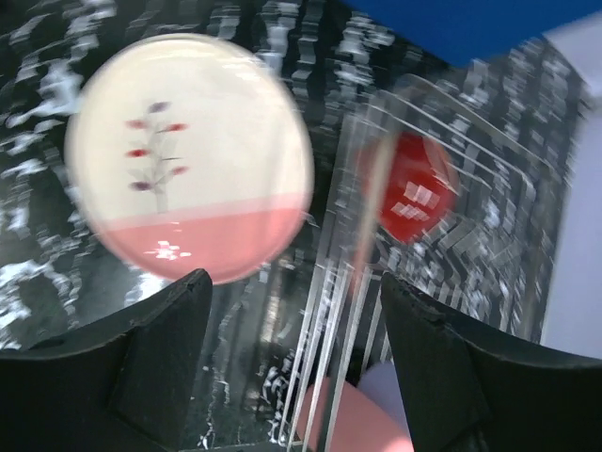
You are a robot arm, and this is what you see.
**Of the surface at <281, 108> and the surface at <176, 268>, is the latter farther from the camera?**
no

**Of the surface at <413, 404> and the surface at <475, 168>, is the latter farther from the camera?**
yes

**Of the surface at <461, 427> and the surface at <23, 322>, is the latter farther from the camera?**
yes

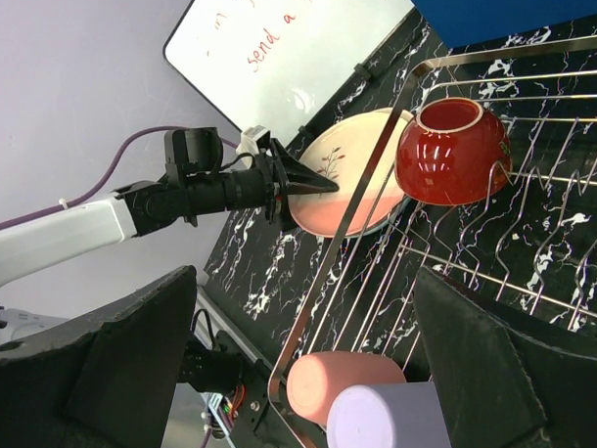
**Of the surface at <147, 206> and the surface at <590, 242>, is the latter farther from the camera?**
no

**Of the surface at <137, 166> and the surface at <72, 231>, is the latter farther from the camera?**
no

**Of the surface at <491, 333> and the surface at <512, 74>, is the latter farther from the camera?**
yes

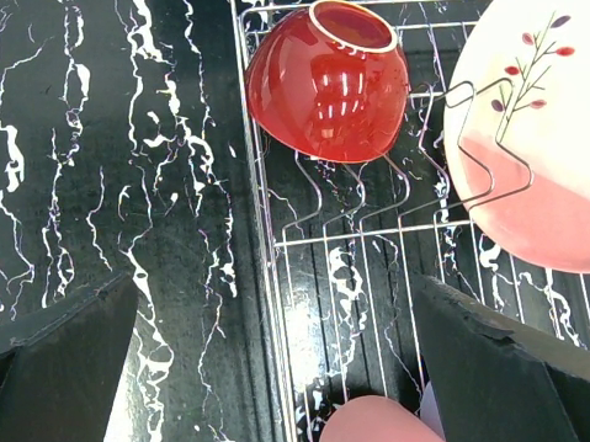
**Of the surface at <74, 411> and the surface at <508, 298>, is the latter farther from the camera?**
yes

